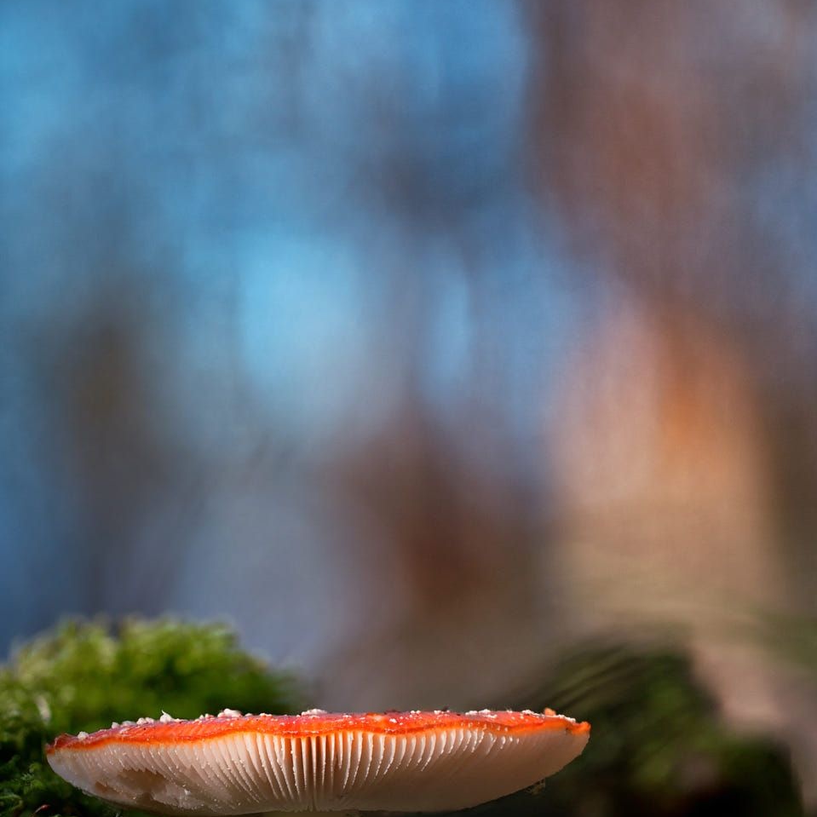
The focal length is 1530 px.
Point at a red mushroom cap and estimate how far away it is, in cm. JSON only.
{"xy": [313, 762], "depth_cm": 31.9}
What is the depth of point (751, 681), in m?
0.502
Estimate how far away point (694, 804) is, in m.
0.468
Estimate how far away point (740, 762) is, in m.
0.479
